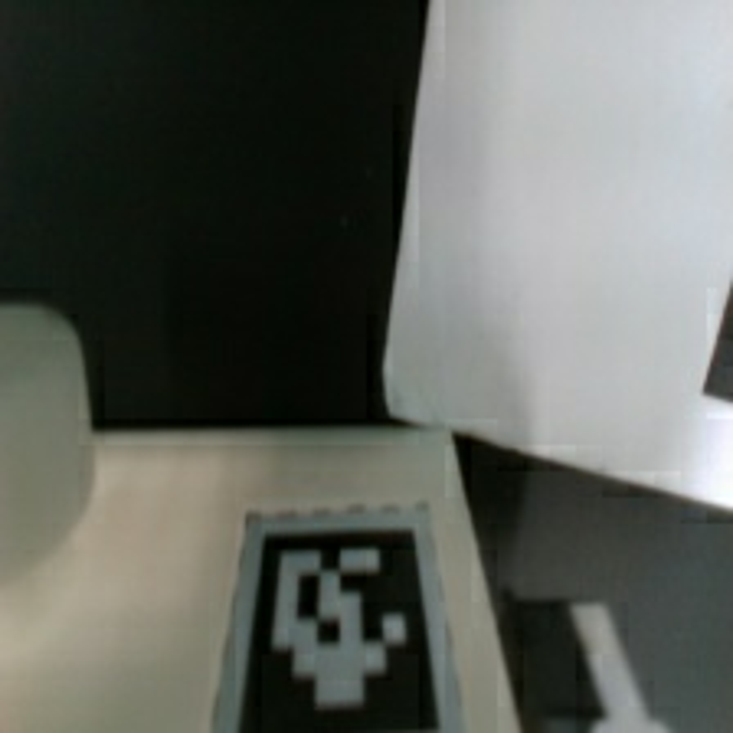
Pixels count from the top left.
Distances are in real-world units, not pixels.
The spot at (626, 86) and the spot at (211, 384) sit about 6.8 centimetres from each other.
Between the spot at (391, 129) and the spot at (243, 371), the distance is 3.2 centimetres.
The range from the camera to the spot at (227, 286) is 8.0 centimetres.
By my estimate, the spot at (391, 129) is 7.6 centimetres from the camera.
